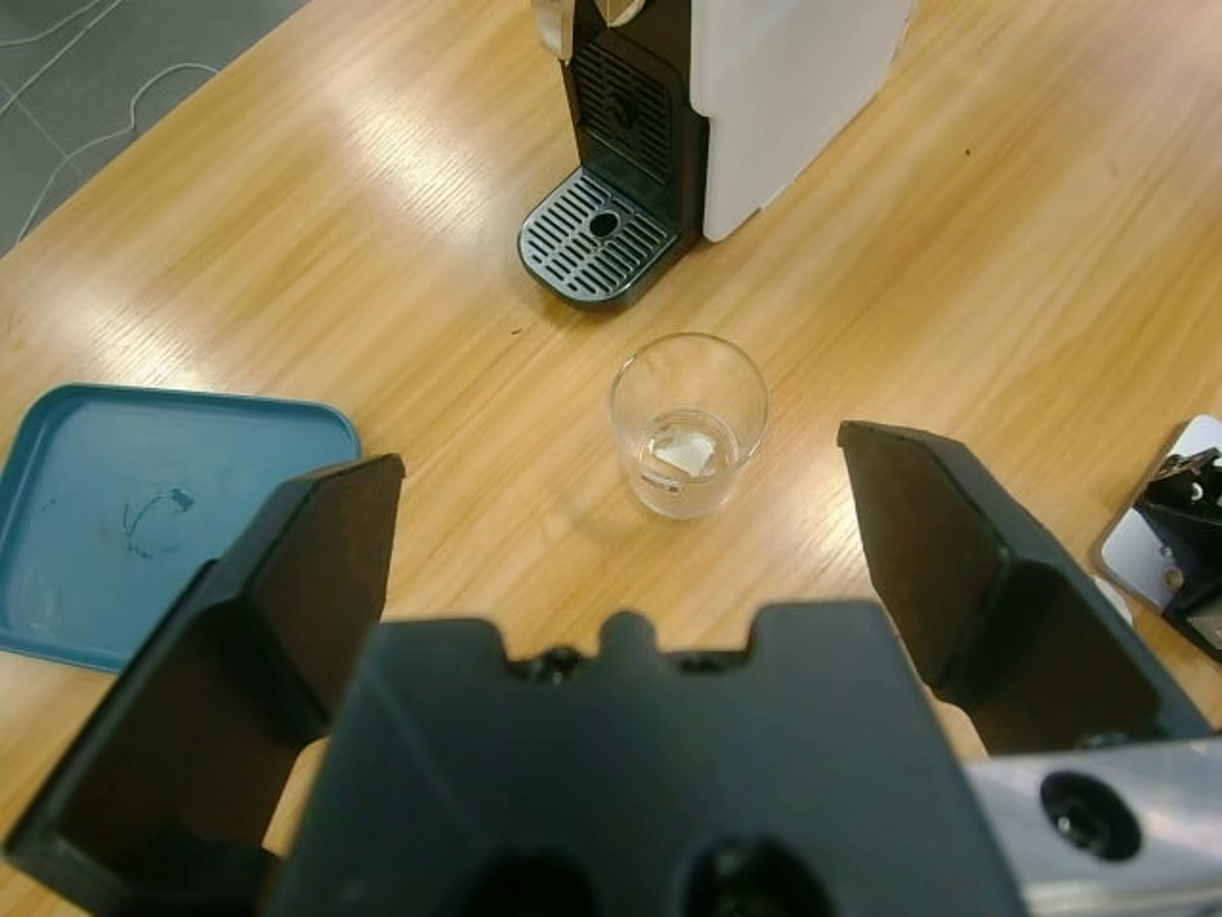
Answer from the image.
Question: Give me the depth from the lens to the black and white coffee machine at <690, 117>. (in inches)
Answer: ~10.5 in

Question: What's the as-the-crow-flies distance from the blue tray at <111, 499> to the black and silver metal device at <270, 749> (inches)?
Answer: ~15.1 in

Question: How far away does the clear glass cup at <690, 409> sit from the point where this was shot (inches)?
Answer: ~12.9 in

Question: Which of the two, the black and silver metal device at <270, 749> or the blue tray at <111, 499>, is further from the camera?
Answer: the blue tray

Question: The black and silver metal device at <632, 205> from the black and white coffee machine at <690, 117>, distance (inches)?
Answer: ~3.3 in

